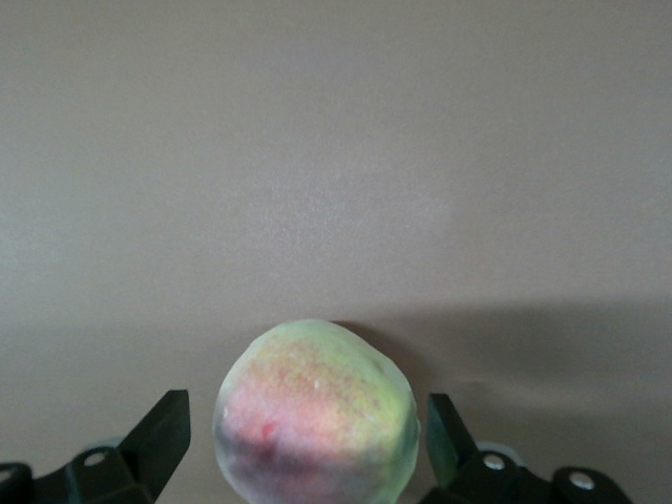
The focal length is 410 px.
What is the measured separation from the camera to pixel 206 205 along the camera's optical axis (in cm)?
20.5

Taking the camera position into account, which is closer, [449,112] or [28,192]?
[449,112]

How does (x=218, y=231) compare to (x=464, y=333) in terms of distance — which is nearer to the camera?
(x=464, y=333)

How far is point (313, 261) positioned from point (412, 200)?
53 millimetres

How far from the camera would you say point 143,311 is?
0.687ft

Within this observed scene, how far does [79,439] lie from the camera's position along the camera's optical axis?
0.214m

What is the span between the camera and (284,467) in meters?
0.127

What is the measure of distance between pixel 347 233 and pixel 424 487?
0.116 metres

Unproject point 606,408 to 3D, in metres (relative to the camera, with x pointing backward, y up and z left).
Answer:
(-0.162, -0.062, -0.108)

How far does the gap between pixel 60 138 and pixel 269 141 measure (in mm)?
128

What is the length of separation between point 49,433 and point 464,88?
0.276 meters

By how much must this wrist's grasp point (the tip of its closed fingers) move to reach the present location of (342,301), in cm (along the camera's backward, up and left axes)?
(-2.2, 3.8, -1.3)

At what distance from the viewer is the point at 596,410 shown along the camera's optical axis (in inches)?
6.39

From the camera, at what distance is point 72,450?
21.5 centimetres

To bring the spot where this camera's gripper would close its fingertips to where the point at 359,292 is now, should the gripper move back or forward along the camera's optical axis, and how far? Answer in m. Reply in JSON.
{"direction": "forward", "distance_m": 0.021}

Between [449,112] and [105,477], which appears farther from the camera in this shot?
[449,112]

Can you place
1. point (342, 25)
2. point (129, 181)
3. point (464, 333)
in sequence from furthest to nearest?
point (129, 181) > point (342, 25) > point (464, 333)

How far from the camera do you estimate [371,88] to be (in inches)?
7.52

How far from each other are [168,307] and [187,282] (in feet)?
0.054

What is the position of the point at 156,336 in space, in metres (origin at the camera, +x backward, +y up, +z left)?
(-0.206, -0.042, 0.093)

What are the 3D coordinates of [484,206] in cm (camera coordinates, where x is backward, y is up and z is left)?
(-17.7, 2.1, -6.4)

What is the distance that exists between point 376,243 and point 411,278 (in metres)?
0.022

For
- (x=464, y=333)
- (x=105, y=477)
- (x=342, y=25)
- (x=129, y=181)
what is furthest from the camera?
(x=129, y=181)

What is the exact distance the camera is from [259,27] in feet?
0.673

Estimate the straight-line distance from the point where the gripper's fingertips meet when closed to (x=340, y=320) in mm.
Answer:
39

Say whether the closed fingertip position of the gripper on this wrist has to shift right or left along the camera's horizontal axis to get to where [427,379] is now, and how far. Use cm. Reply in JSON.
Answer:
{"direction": "right", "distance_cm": 5.0}

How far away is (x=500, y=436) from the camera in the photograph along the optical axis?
0.170 meters
